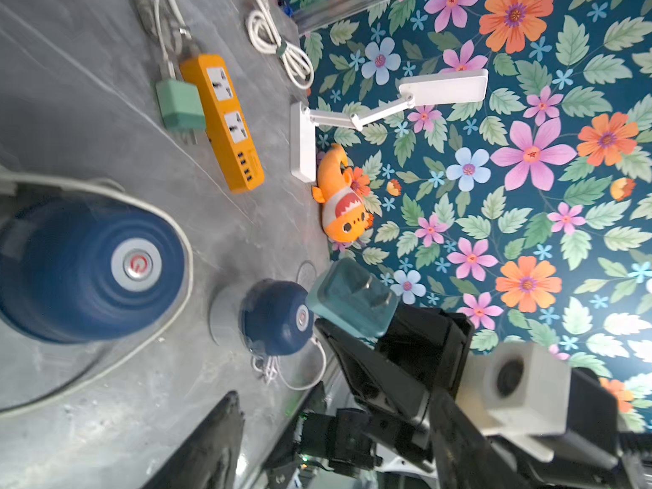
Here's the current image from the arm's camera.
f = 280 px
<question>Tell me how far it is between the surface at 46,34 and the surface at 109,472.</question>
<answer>Roughly 34.9 centimetres in a straight line.</answer>
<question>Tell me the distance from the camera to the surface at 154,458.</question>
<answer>The camera is 29.3 centimetres from the surface at 154,458.</answer>
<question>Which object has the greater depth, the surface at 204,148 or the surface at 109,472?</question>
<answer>The surface at 204,148 lies farther out.</answer>
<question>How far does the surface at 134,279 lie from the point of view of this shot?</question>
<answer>Its depth is about 17.7 centimetres.</answer>
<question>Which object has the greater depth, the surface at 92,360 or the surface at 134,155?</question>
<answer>The surface at 134,155 sits farther back.</answer>
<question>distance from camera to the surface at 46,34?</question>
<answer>About 24.1 centimetres.</answer>
